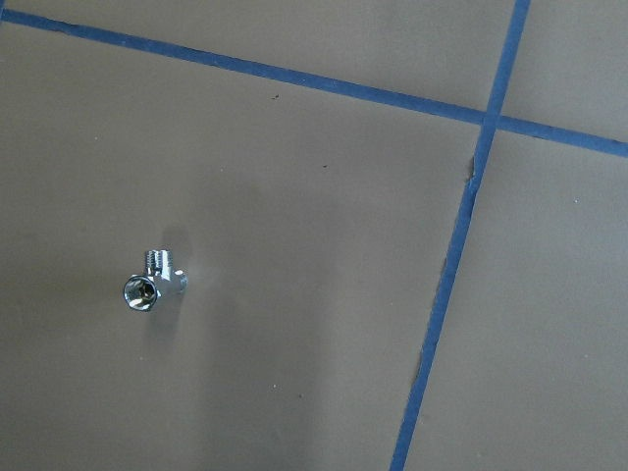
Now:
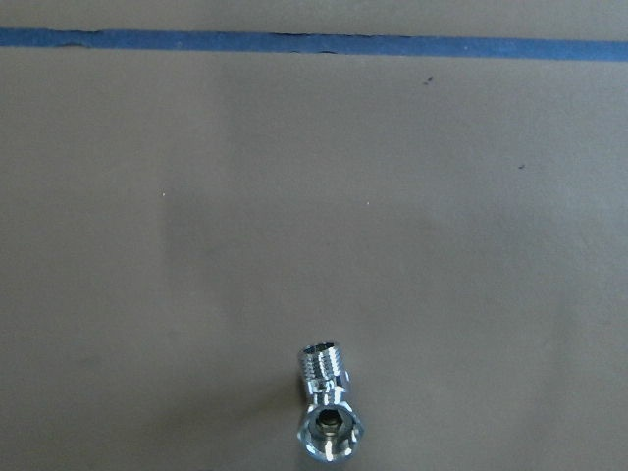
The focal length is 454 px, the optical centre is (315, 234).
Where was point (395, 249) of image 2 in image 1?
[233, 203]
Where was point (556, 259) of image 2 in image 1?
[335, 232]
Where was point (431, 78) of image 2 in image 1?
[277, 96]
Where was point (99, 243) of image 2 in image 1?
[50, 160]
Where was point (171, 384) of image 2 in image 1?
[76, 260]
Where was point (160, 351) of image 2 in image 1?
[73, 238]
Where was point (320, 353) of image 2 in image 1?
[157, 251]
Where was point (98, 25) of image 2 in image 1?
[77, 21]
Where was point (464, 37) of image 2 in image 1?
[304, 73]
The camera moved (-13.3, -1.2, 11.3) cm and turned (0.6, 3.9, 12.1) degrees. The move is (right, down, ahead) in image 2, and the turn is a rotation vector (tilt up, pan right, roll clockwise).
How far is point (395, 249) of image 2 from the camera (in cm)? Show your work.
In image 1: (233, 203)
Lens distortion: small
Without the rotation = (233, 203) rotated by (-0.6, -3.9, -12.1) degrees = (197, 229)
Parallax in x = 197 − 395 = -198 px
Pixels from centre = 197 − 315 = -118 px
Depth = (focal length × move right − pixels from centre × move ahead) / parallax = (454 × (-13.3) − (-118) × 11.3) / (-198) = (-6038.2 − (-1333.4)) / (-198) = -4704.8 / (-198) = 23.8 cm
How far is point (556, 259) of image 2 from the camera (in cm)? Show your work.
In image 1: (335, 232)
Lens distortion: small
Without the rotation = (335, 232) rotated by (-0.6, -3.9, -12.1) degrees = (304, 236)
Parallax in x = 304 − 556 = -252 px
Pixels from centre = 304 − 315 = -11 px
Depth = (focal length × move right − pixels from centre × move ahead) / parallax = (454 × (-13.3) − (-11) × 11.3) / (-252) = (-6038.2 − (-124.3)) / (-252) = -5913.9 / (-252) = 23.5 cm
